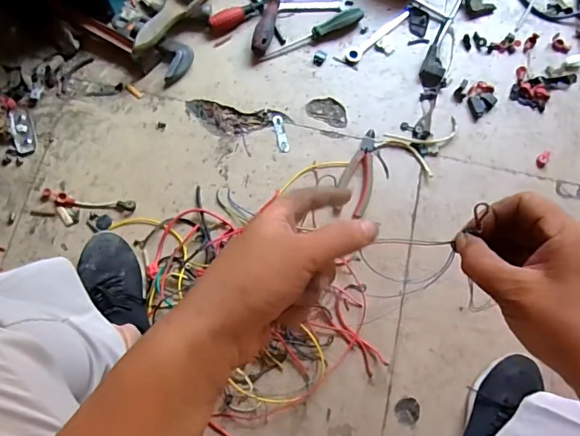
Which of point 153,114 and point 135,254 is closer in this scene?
point 135,254

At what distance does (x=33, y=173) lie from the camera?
0.733 meters

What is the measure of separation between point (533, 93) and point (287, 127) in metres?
0.429

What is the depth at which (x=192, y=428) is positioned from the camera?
259 millimetres

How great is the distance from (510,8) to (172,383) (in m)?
0.889

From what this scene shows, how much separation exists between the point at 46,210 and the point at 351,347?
20.04 inches

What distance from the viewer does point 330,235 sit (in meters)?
0.273

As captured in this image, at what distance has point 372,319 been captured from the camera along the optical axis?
68.7 centimetres

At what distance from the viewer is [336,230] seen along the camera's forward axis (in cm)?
27.7

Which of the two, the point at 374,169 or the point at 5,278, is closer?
the point at 5,278

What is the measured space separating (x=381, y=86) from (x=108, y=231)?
50.5cm

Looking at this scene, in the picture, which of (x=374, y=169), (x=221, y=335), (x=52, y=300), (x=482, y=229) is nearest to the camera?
(x=221, y=335)

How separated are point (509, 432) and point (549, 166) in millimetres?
433

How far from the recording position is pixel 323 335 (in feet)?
2.212

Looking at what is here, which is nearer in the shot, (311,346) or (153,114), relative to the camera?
(311,346)

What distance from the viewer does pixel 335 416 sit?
0.654 metres

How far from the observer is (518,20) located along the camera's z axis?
0.834 m

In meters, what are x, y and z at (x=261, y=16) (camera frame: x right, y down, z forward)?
(-0.049, -0.354, 0.814)

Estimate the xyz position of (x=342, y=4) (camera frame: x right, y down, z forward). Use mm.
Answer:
(94, -384, 831)

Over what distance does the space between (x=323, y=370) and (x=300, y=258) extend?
1.479 ft

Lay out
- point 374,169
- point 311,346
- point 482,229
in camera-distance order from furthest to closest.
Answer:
point 374,169 > point 311,346 > point 482,229

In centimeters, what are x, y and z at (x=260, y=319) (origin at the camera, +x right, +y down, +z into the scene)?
(-1.7, 5.8, 26.3)

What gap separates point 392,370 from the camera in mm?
672
